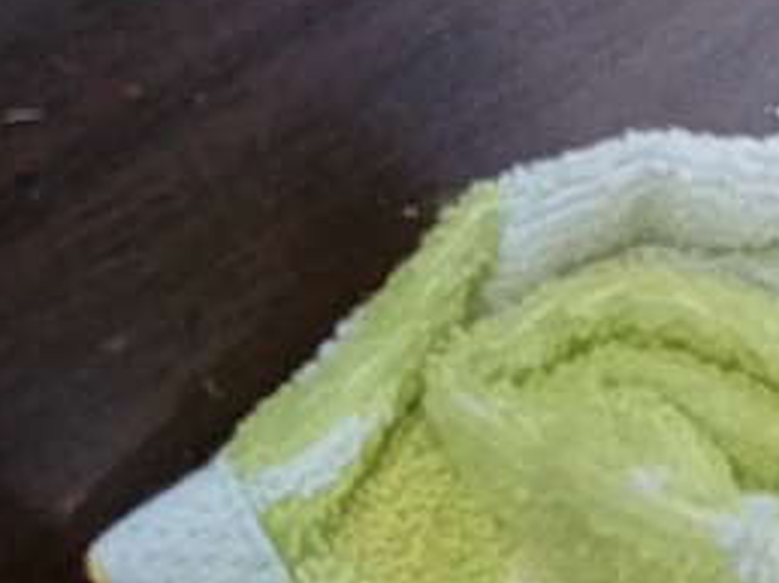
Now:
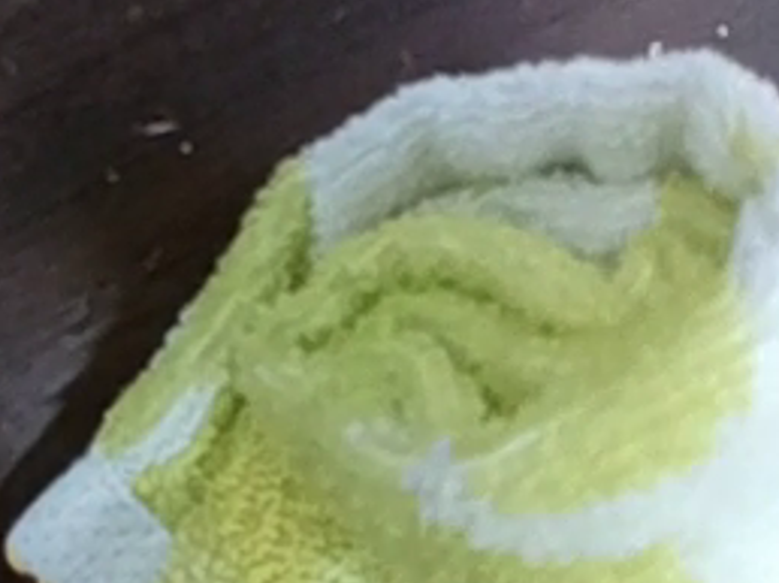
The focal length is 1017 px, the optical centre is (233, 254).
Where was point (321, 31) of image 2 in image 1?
[91, 373]
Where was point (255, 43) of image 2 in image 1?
out of view
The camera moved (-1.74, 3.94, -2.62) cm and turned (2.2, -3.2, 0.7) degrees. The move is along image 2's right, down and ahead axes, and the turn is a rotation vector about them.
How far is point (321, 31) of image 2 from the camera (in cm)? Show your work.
Match in image 1: (91, 373)
Lens distortion: small
Without the rotation = (91, 373) rotated by (-2.2, 3.2, -0.7) degrees = (150, 413)
Parallax in y = 413 - 31 = 382 px
Pixels from centre = 413 - 254 = 159 px
Depth = (focal length * move down - pixels from centre * move ahead) / parallax = (1017 * 3.94 - 159 * (-2.62)) / 382 = (4006.98 - (-416.58)) / 382 = 4423.56 / 382 = 11.6 cm
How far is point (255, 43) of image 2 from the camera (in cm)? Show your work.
Match in image 1: out of view, so can't triangulate
Depth ~ 11.1 cm
